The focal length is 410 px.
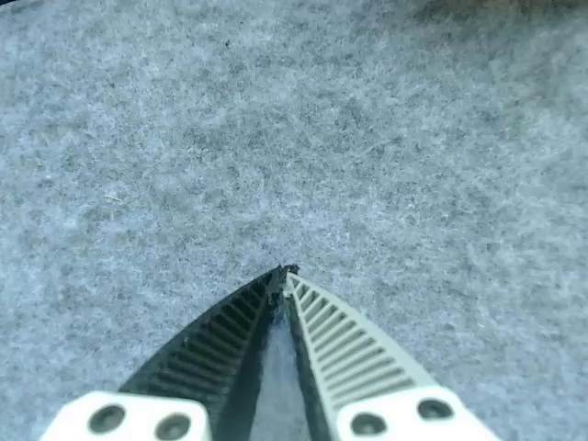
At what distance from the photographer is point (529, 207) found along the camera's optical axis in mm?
124

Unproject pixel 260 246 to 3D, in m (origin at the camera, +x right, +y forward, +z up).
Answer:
(-0.011, 0.134, -0.009)

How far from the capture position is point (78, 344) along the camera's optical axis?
0.464ft

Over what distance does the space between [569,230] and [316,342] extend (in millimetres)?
84

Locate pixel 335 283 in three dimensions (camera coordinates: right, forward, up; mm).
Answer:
(13, 131, -20)

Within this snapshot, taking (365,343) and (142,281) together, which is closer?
(365,343)

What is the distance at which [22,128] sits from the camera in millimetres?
147

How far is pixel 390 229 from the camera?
5.09 inches

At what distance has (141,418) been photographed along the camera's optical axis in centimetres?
7.1

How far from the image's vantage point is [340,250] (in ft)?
0.430

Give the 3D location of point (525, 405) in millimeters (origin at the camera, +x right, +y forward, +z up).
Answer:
(68, 122, -55)

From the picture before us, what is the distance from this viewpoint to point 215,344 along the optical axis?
0.096 m

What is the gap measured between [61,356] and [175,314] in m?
0.044

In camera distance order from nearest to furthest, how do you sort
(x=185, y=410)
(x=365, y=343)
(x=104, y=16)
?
(x=185, y=410) → (x=365, y=343) → (x=104, y=16)

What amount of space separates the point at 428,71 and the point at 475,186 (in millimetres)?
39

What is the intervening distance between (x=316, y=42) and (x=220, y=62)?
0.105 ft

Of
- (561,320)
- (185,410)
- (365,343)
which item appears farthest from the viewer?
(561,320)

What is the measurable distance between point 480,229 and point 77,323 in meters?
0.135

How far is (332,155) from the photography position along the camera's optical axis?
132 mm

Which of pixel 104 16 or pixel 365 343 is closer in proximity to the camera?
pixel 365 343

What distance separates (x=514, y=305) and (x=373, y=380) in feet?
0.211

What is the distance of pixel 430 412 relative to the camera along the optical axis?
74 mm

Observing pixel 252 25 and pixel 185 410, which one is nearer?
pixel 185 410
